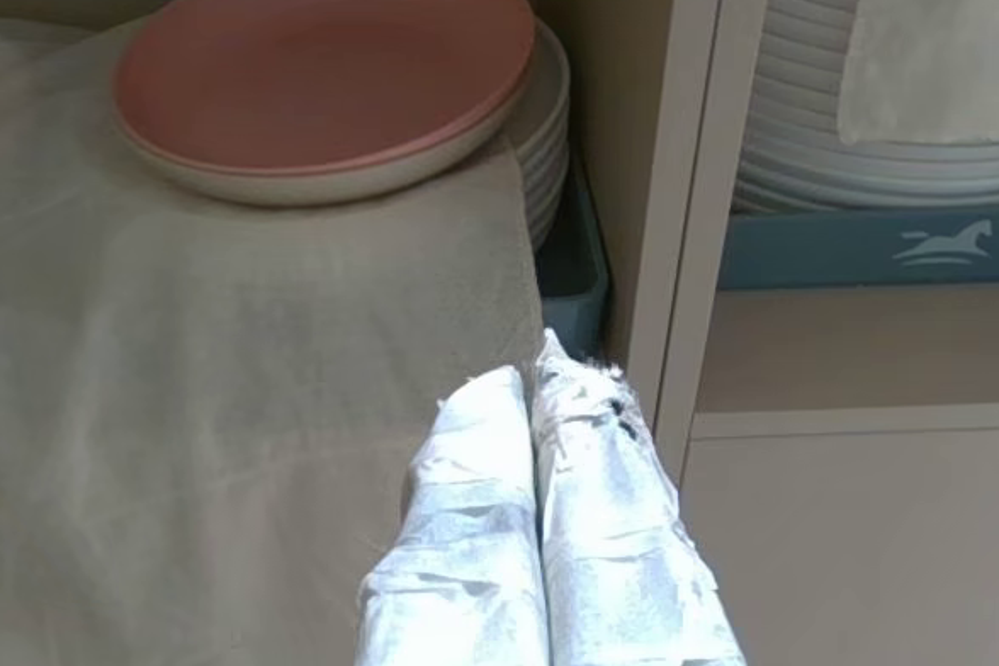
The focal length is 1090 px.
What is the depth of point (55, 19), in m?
0.67
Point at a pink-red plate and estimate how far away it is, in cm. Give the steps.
Pixel: (333, 56)
Opposite edges: (116, 98), (533, 26)
Size in the image = √((533 - 116)² + (98 - 26)²) = 423 px
Real size ≈ 19.0 cm
Depth = focal length × real size / size in the image = 1090 × 19.0 / 423 = 49.0 cm
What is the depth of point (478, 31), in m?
0.50
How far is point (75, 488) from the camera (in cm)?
46.4
